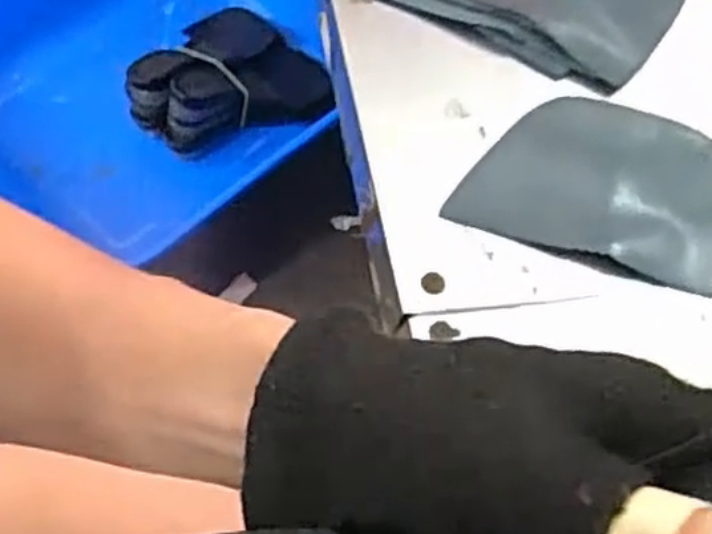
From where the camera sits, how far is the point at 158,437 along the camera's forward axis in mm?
255

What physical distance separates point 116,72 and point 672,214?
1.025m

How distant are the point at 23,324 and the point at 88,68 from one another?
43.83 inches

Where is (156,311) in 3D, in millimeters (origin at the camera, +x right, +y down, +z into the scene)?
(-56, 13, 255)

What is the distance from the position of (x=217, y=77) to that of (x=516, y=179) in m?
0.864

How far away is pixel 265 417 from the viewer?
230mm

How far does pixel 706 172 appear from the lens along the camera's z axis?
1.375 feet

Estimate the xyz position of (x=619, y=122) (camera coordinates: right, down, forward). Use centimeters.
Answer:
(12.0, -6.6, 43.0)

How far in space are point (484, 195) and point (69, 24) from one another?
105.9cm

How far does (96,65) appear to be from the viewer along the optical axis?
1284 millimetres

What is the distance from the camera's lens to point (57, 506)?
434 mm

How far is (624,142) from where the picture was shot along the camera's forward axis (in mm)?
421

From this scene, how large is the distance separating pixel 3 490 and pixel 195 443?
9.23 inches

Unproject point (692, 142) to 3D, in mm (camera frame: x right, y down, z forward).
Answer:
(151, -56, 428)

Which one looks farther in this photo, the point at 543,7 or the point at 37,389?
the point at 543,7

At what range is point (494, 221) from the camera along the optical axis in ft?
1.334

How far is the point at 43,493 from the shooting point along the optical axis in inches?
17.24

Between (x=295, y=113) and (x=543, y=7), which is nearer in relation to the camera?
(x=543, y=7)

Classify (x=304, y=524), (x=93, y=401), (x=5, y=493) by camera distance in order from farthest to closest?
(x=5, y=493) > (x=93, y=401) > (x=304, y=524)

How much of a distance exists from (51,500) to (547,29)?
1.080 ft

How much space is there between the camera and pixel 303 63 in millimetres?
1280

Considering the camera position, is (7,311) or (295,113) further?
(295,113)

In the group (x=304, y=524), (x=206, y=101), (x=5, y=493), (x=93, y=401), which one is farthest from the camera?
(x=206, y=101)
